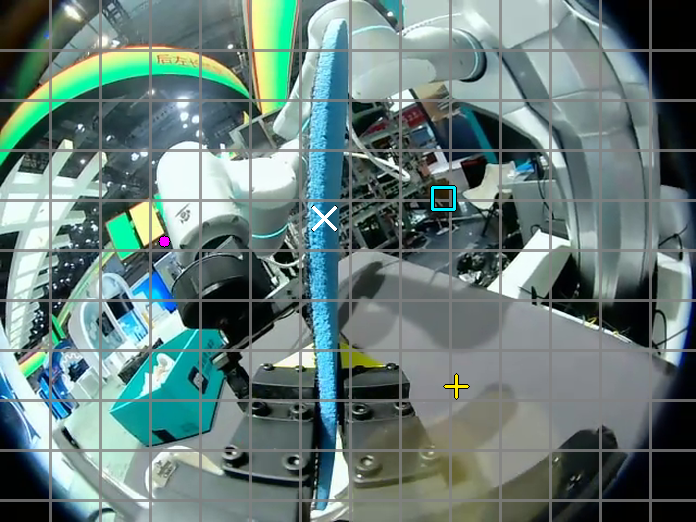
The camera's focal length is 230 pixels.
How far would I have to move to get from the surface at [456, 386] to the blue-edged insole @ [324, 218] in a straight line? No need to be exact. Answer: 11 inches.
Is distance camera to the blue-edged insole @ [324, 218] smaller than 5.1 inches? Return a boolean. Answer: True
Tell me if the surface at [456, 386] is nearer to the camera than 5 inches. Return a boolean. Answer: False
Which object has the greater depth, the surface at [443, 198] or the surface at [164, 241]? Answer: The surface at [164, 241].
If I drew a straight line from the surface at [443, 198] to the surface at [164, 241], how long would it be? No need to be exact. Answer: 281 inches.
